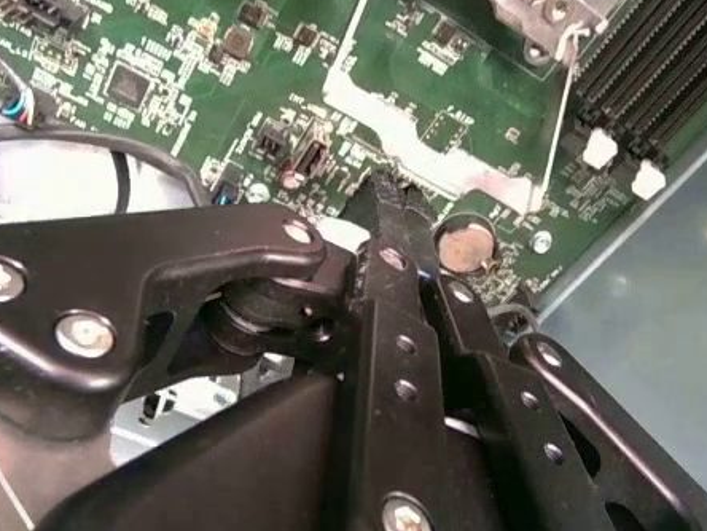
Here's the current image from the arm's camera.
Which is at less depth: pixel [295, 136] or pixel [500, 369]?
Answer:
Pixel [500, 369].
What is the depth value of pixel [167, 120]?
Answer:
About 19.8 cm.
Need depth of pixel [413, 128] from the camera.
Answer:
About 20.3 cm.
